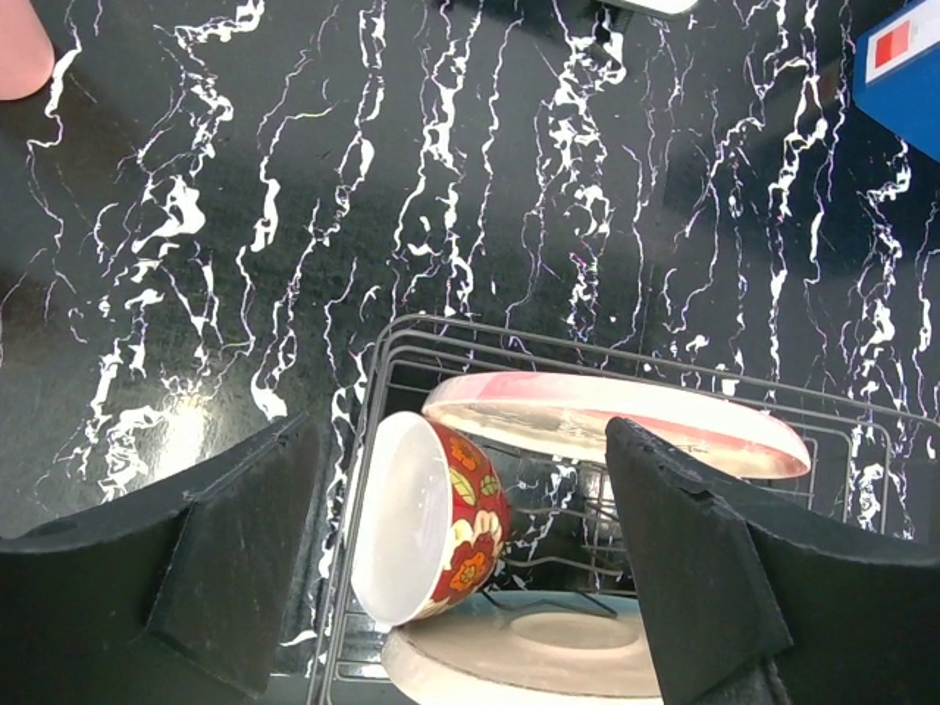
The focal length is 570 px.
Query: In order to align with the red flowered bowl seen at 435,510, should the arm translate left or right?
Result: left
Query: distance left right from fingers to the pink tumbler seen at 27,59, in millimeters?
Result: left: 267
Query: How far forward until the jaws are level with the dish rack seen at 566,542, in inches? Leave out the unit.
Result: 3.7
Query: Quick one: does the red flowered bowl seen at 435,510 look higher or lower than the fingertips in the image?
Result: lower
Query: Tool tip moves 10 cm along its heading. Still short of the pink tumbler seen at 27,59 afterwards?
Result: yes
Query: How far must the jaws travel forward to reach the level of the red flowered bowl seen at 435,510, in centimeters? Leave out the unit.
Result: 4.5
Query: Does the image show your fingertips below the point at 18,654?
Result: no
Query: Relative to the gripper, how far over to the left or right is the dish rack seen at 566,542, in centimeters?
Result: right: 7.3
